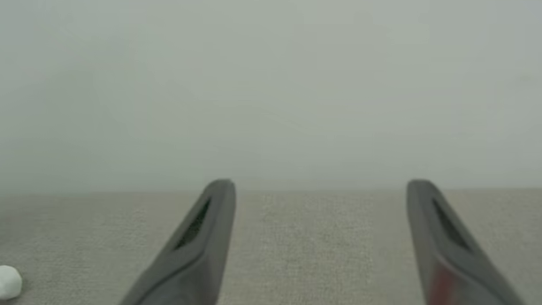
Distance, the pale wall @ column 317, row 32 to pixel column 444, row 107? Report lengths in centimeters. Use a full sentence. The segment joining the pale wall @ column 317, row 32 and pixel column 444, row 107 has a length of 19.0 cm.
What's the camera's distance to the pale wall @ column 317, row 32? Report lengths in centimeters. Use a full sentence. From where the picture was taken, the pale wall @ column 317, row 32 is about 54.2 cm away.
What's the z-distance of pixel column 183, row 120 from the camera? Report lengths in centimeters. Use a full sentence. From the lens, pixel column 183, row 120 is about 62.6 cm away.
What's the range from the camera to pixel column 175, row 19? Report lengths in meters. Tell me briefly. The depth of pixel column 175, row 19 is 0.570 m.
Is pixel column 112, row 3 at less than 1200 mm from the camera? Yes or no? Yes.
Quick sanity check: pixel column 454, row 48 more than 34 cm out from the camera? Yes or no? Yes.
